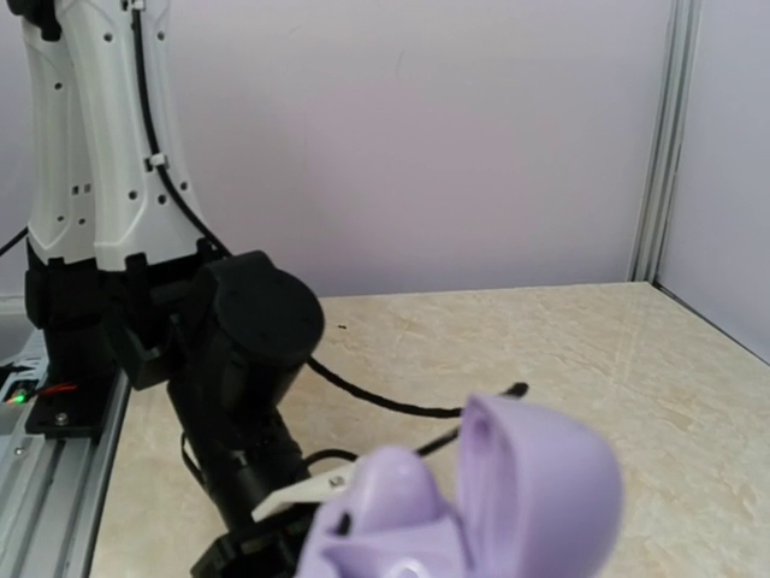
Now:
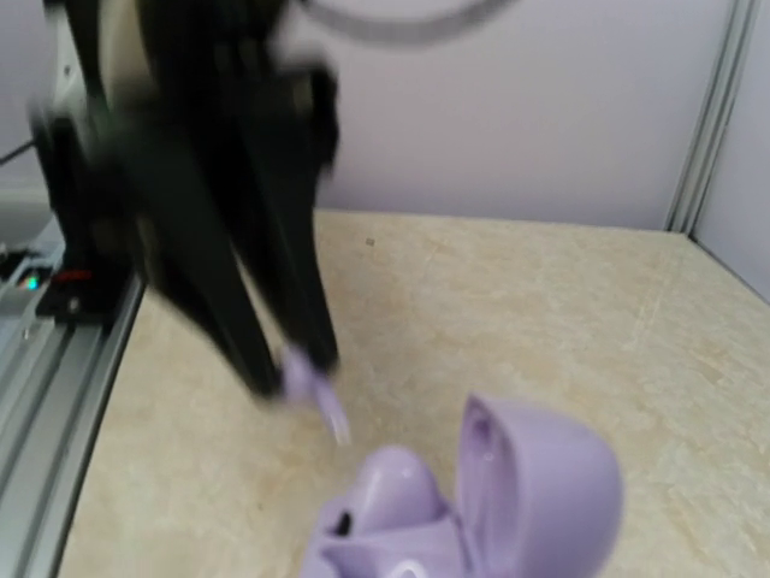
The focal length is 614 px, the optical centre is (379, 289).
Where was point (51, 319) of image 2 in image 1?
[41, 435]
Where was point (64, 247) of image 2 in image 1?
[47, 360]
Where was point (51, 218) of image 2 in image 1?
[32, 331]
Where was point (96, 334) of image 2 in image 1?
[86, 446]
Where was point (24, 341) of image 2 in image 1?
[17, 457]
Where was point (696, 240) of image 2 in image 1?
[659, 286]
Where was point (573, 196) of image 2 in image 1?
[536, 258]
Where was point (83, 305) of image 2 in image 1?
[71, 417]
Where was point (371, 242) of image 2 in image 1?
[343, 327]
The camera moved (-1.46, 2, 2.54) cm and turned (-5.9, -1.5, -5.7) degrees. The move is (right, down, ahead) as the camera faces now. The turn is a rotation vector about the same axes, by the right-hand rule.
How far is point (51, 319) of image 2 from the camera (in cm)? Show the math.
In image 1: (41, 435)
Lens distortion: too large to triangulate
Estimated depth ~ 47.1 cm
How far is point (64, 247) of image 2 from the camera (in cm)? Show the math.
In image 1: (47, 360)
Lens distortion: too large to triangulate
Estimated depth ~ 58.8 cm
